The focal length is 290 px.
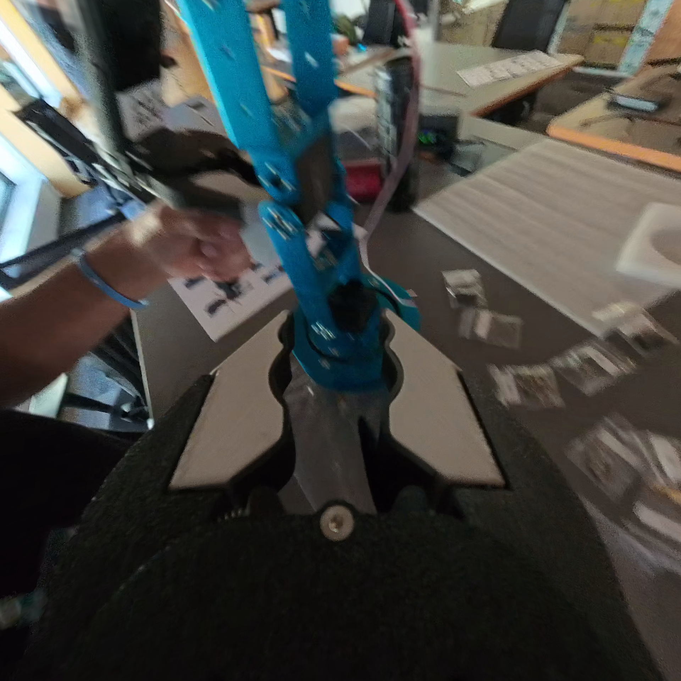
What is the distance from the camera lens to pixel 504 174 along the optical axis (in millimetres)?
463

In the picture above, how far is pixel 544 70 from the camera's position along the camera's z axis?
1.409 metres

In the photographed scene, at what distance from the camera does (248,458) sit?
0.067 metres

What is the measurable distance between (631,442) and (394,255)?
0.316m

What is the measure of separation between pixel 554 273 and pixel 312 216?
0.318 meters

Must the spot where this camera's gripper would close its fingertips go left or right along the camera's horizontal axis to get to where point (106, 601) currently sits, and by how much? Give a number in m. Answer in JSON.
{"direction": "left", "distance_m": 0.036}

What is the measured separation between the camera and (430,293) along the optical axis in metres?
0.362

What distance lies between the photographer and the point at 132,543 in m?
0.052

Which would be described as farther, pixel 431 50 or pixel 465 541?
pixel 431 50

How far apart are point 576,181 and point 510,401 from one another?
37.5 cm

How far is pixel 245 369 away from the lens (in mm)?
94

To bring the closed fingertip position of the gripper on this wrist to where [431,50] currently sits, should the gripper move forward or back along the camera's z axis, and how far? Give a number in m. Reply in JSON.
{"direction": "forward", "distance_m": 1.776}

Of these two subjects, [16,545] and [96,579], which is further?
[16,545]

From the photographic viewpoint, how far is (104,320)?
0.293m

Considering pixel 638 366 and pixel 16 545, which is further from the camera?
pixel 638 366

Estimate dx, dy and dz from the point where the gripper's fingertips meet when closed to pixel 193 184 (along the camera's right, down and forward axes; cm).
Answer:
(-9.6, -8.8, 3.6)

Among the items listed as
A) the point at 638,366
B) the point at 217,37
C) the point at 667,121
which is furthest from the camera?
the point at 667,121

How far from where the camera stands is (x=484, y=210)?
42.3 cm

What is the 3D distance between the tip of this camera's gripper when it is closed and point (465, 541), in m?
0.117

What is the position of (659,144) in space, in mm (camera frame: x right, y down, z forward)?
(933, -574, 836)

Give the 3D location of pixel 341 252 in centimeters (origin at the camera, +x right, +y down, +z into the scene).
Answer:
(0.0, -6.5, 21.0)

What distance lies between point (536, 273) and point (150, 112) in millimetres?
405

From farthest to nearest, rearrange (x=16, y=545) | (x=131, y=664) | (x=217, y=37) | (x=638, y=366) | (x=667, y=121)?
(x=667, y=121), (x=638, y=366), (x=16, y=545), (x=217, y=37), (x=131, y=664)

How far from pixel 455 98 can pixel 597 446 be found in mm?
1787

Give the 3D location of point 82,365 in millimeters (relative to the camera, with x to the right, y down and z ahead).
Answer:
(-1558, 151, 1728)

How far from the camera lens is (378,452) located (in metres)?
0.263

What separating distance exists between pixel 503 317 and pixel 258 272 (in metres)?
0.347
